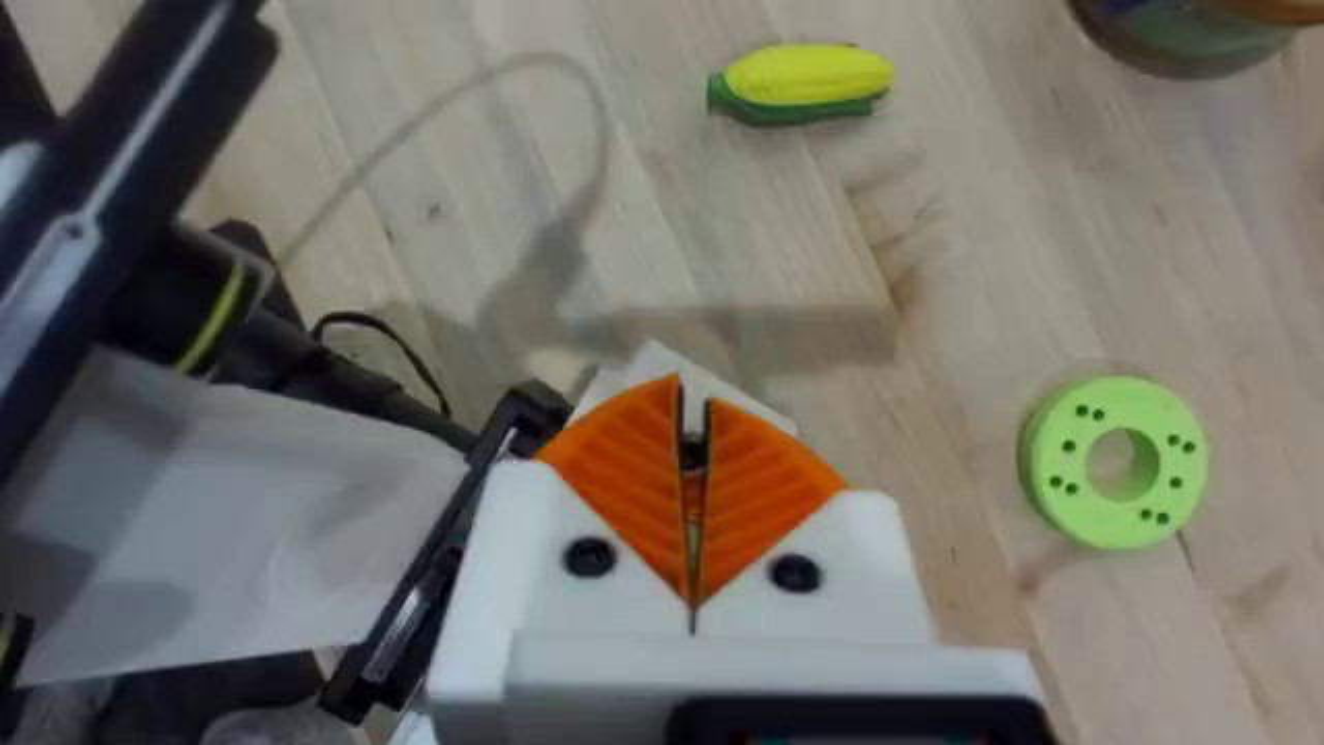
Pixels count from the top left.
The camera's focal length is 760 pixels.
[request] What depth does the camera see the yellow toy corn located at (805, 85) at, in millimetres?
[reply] 361 millimetres
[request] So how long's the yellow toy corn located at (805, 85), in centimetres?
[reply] 9.0 centimetres
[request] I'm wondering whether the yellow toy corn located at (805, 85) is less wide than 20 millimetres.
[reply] No
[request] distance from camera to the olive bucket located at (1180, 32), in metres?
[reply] 0.347 metres
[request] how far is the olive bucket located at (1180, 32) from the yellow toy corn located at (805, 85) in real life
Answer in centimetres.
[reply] 17.1 centimetres
